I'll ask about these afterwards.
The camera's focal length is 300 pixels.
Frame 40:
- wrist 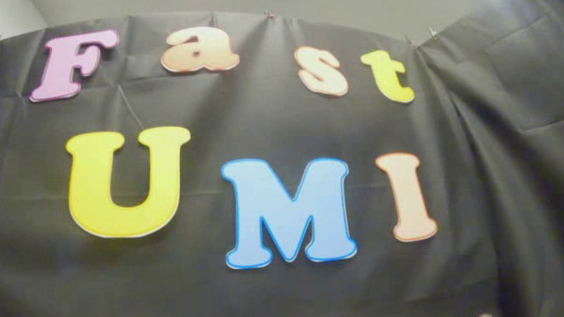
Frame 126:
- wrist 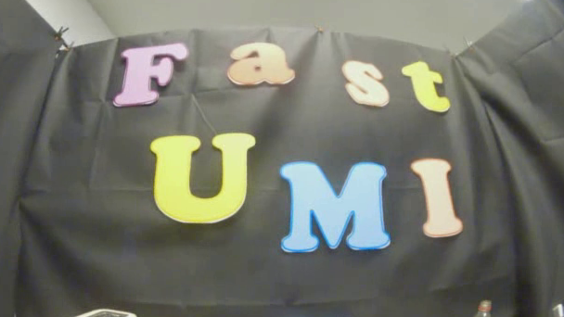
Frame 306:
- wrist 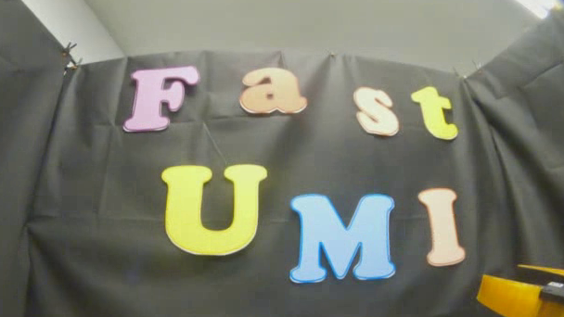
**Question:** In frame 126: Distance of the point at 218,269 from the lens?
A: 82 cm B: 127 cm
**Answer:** A: 82 cm

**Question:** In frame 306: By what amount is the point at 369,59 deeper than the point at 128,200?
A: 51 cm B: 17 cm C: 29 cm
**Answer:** A: 51 cm

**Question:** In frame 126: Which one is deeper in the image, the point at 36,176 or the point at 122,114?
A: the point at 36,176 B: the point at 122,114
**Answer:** B: the point at 122,114

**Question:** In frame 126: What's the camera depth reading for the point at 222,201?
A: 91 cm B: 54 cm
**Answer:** A: 91 cm

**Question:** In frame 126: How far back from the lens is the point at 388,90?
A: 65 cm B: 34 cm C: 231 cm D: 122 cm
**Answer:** D: 122 cm

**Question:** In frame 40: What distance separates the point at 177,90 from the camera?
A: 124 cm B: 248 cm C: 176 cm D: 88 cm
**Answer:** D: 88 cm

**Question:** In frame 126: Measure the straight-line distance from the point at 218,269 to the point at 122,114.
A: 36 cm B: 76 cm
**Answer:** B: 76 cm

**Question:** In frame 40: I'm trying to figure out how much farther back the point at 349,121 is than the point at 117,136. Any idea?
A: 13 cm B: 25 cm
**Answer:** B: 25 cm

